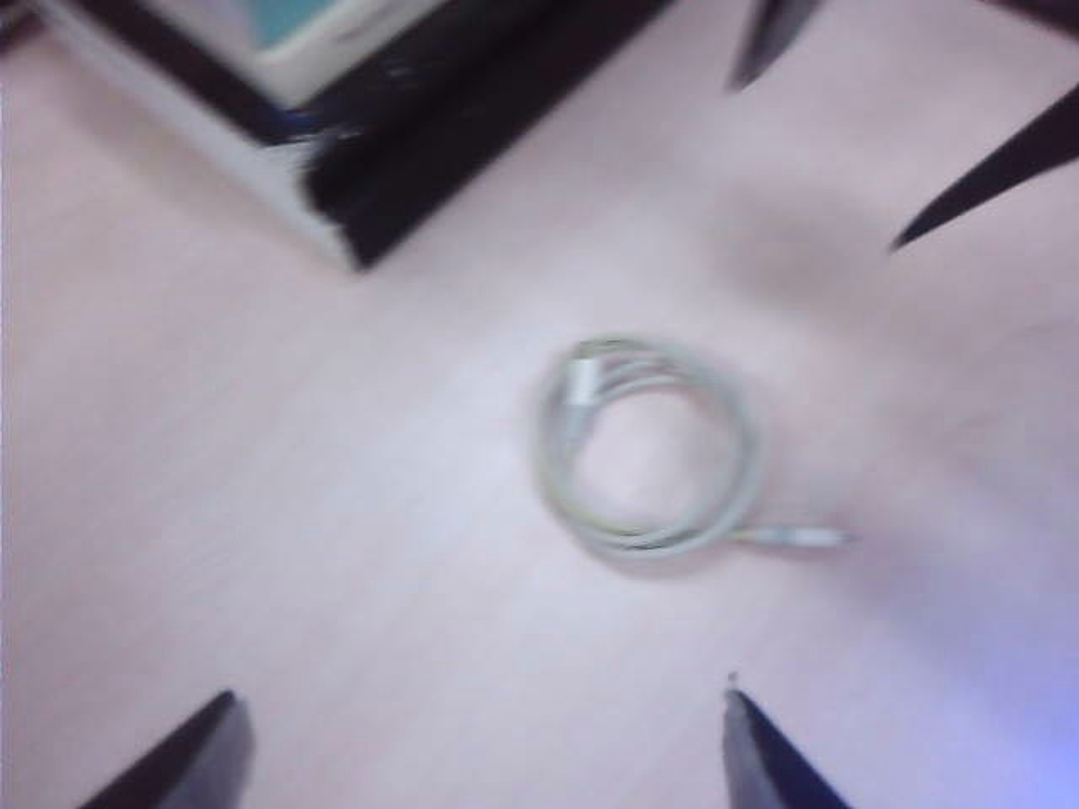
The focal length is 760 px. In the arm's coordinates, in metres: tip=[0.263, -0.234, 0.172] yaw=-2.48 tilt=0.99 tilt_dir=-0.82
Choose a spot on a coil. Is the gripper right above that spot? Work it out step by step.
Coil: pixel (649, 445)
Spot straight below the gripper: (577, 767)
Gap right in the picture ~ 0.024 m
Gap up in the picture ~ 0.101 m
Picture right, in the arm's axes = (cos(yaw), sin(yaw)) = (cos(-2.48), sin(-2.48)) = (-0.789, -0.614)
Picture up, in the arm's axes = (-sin(yaw), cos(yaw)) = (0.614, -0.789)
Move = gap right * picture right + gap up * picture up = 0.024 * (-0.789, -0.614) + 0.101 * (0.614, -0.789) = (0.043, -0.094) m
Goal = tip + move = (0.263, -0.234) + (0.043, -0.094) = (0.306, -0.328) m
Distance to move = sqrt(0.043**2 + (-0.094)**2) = 0.103 m
Lined up (within 0.02 m)? 0.103 >= 0.02, so no
